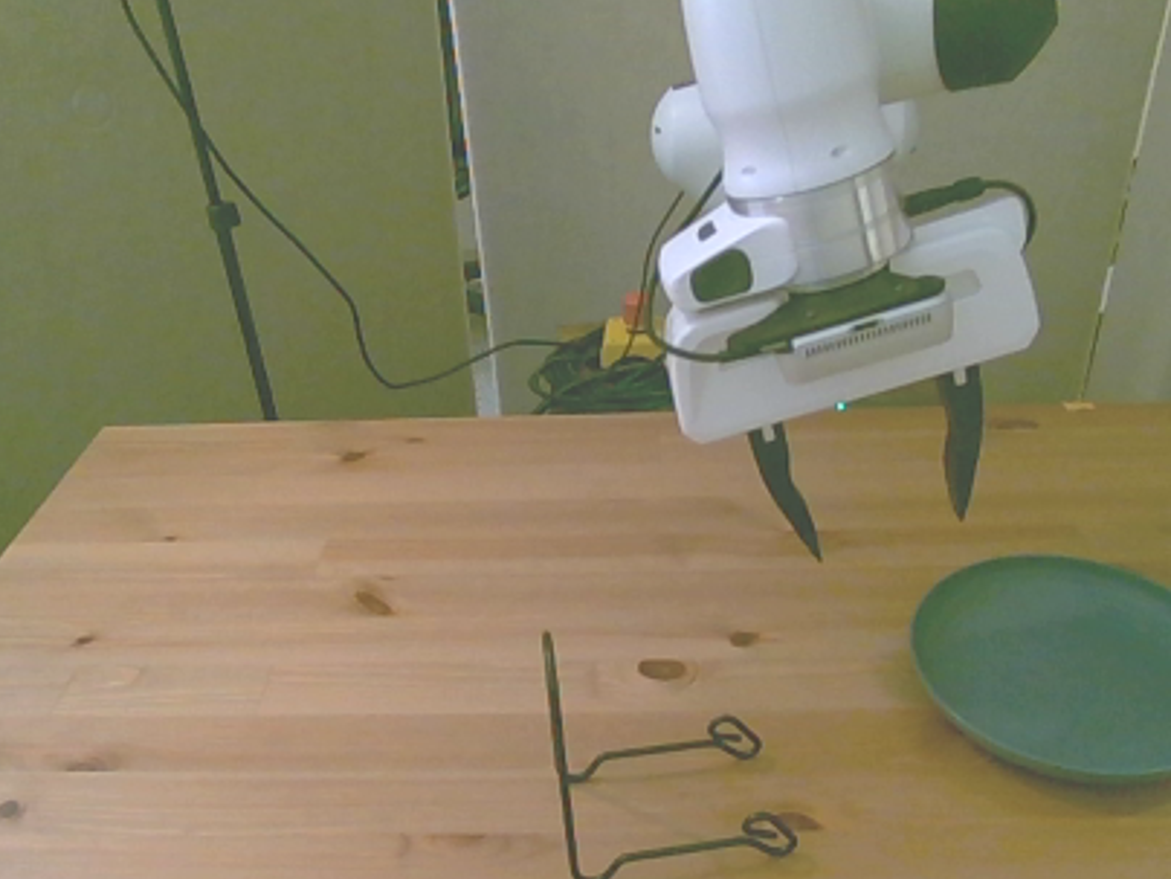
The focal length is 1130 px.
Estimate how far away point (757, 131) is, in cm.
53.2
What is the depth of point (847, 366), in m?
0.605
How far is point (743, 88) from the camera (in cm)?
52.1
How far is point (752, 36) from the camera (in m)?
0.507
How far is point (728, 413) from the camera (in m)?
0.616
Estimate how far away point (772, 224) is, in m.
0.550
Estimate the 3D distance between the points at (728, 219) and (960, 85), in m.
0.143
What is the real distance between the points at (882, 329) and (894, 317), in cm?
0.8
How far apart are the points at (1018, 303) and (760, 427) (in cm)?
14.9
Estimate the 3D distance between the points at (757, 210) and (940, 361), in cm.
13.5
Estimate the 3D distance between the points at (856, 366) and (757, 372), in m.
0.053
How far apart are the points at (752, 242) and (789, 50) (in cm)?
9.0
